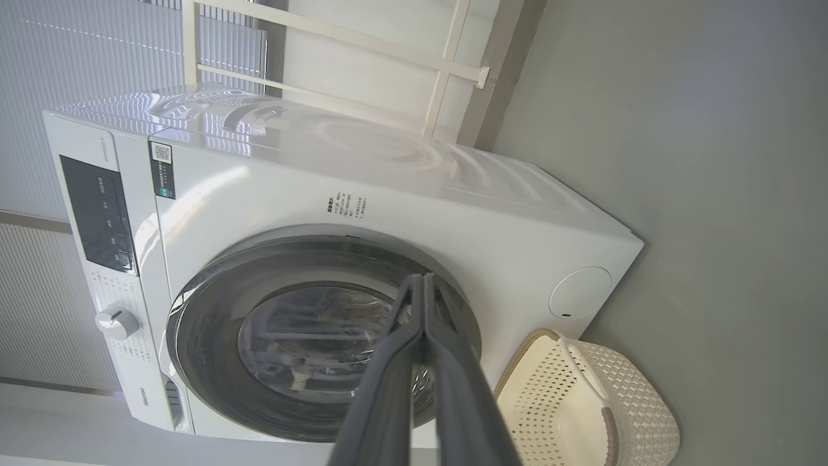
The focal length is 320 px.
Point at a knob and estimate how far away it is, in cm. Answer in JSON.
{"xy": [116, 322], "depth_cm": 40.7}
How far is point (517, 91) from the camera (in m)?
1.04
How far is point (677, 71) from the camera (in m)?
0.48
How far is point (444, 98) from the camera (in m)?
1.14
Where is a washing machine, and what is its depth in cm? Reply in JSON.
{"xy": [262, 208], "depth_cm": 38.8}
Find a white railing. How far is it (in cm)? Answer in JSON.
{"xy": [438, 62], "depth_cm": 106.9}
